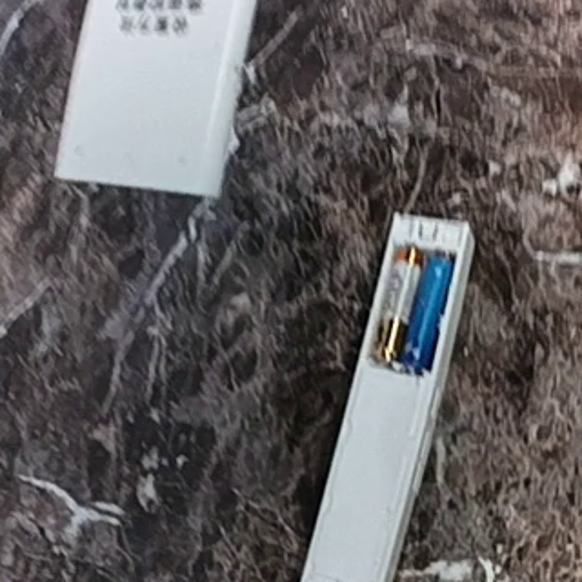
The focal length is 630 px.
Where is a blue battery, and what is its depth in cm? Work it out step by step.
Location: (431, 297)
Edge pixels: (414, 369), (441, 254)
Size in the image = √((441 − 414)² + (369 − 254)²) = 118 px
Real size ≈ 4.3 cm
Distance = focal length × real size ÷ size in the image = 630 × 4.3 ÷ 118 = 23.0 cm
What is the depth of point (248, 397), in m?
0.26
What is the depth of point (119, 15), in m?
0.08
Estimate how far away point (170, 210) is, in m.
0.29
